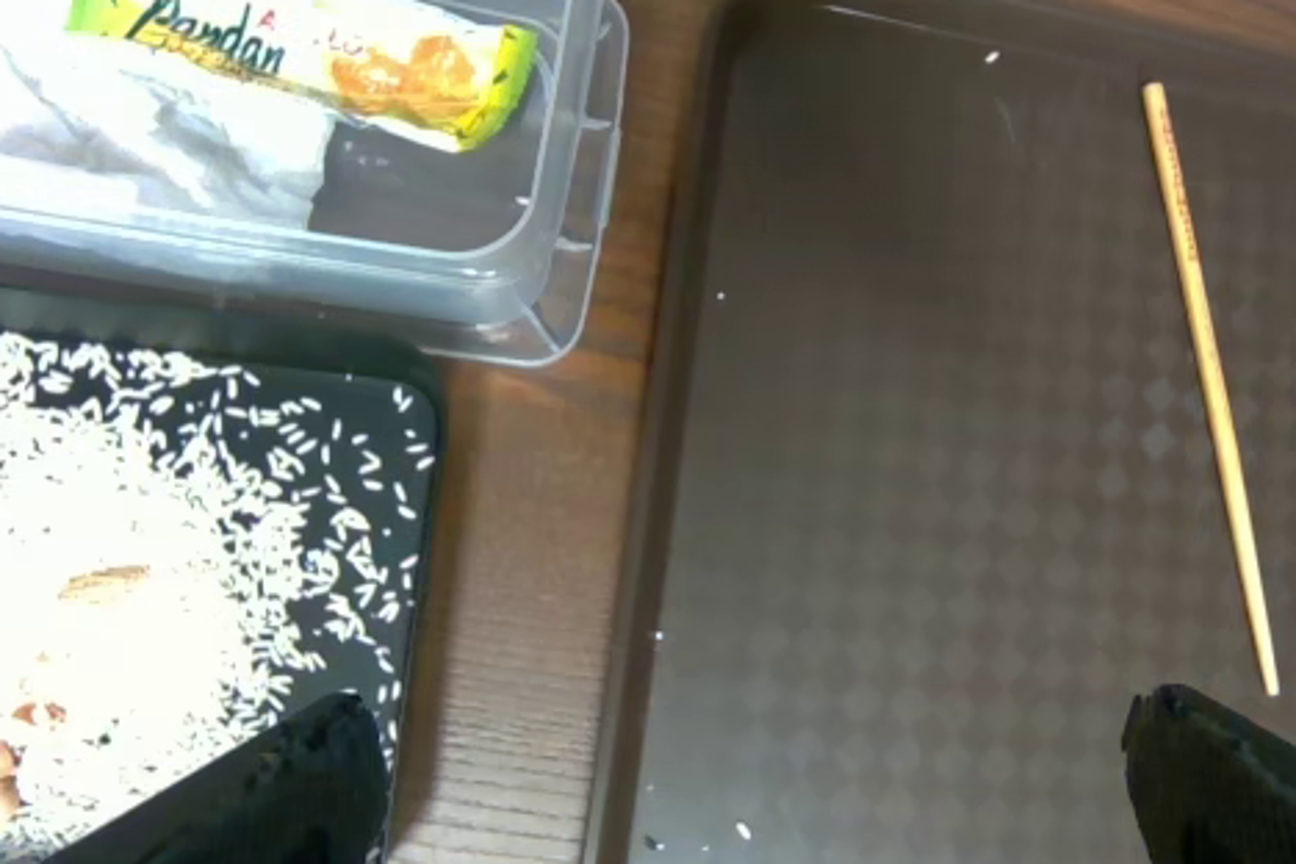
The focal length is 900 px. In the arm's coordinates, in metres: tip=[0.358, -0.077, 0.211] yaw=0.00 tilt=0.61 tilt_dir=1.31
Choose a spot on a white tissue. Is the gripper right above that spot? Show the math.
White tissue: at (62, 123)
Going straight down, the gripper lands at: (632, 602)
Error right in the image: about -0.177 m
Error up in the image: about 0.145 m
Image right, in the arm's axes = (cos(yaw), sin(yaw)) = (cos(0.00), sin(0.00)) = (1.000, 0.000)
Image up, in the arm's axes = (-sin(yaw), cos(yaw)) = (0.000, 1.000)
Move = error right * image right + error up * image up = -0.177 * (1.000, 0.000) + 0.145 * (0.000, 1.000) = (-0.177, 0.145) m
Goal = tip + move = (0.358, -0.077) + (-0.177, 0.145) = (0.181, 0.068) m
Distance to move = sqrt((-0.177)^2 + 0.145^2) = 0.229 m
Lined up (within 0.02 m)? 0.229 >= 0.02, so no
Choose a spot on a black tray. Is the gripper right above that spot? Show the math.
Black tray: at (929, 566)
Going straight down, the gripper lands at: (632, 602)
Error right in the image: about 0.105 m
Error up in the image: about 0.013 m
Image right, in the arm's axes = (cos(yaw), sin(yaw)) = (cos(0.00), sin(0.00)) = (1.000, 0.000)
Image up, in the arm's axes = (-sin(yaw), cos(yaw)) = (0.000, 1.000)
Move = error right * image right + error up * image up = 0.105 * (1.000, 0.000) + 0.013 * (0.000, 1.000) = (0.105, 0.013) m
Goal = tip + move = (0.358, -0.077) + (0.105, 0.013) = (0.463, -0.064) m
Distance to move = sqrt(0.105^2 + 0.013^2) = 0.106 m
Lined up (within 0.02 m)? 0.106 >= 0.02, so no
